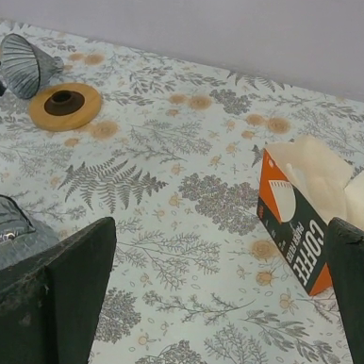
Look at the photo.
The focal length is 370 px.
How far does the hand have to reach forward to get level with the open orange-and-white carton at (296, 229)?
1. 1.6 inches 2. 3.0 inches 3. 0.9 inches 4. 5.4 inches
4.
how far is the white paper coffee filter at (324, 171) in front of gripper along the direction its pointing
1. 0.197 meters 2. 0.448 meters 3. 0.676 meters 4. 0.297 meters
1.
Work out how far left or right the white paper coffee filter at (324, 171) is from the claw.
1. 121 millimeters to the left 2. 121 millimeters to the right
2.
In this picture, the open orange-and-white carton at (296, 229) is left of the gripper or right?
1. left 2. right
2.
